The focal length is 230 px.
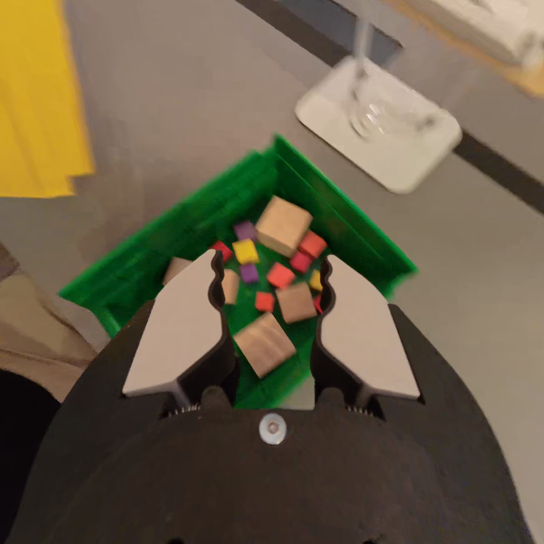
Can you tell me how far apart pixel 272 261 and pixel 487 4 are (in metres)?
0.294

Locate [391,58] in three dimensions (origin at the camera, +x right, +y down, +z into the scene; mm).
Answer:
(207, -370, 395)

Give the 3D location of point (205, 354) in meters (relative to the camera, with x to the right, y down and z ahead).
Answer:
(-0.020, 0.025, 0.068)

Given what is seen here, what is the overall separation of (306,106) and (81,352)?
1.700 ft

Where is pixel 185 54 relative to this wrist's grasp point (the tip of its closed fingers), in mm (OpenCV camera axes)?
(-154, -377, 263)

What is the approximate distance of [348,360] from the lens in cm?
6.8

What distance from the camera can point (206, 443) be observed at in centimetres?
4.7

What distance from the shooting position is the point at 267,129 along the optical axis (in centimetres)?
37.2

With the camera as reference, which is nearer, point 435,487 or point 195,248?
point 435,487

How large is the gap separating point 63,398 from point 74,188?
0.307m

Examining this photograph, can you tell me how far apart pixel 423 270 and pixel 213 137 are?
1.245ft

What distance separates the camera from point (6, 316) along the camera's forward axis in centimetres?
33.1

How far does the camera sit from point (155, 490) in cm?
4.1

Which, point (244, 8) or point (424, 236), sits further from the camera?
point (244, 8)

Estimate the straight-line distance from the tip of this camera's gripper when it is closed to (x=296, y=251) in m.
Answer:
0.172

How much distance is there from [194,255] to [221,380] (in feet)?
0.877

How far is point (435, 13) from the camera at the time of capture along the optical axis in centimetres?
19.8

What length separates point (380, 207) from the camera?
34.0 cm

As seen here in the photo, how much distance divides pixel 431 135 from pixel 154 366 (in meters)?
0.473

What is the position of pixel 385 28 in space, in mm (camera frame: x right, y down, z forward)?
(203, -436, 409)

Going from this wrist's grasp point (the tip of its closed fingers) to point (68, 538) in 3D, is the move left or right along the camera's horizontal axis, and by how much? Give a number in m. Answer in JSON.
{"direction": "left", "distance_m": 0.033}

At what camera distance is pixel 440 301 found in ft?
1.017

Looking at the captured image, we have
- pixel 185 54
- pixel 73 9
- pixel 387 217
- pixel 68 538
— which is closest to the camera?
pixel 68 538

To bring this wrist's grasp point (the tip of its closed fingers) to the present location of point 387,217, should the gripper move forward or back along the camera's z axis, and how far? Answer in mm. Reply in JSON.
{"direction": "forward", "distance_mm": 193}

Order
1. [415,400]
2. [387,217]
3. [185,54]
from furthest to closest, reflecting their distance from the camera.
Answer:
[185,54], [387,217], [415,400]

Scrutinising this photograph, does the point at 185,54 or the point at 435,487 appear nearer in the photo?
the point at 435,487

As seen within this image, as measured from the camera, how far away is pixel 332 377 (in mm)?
69
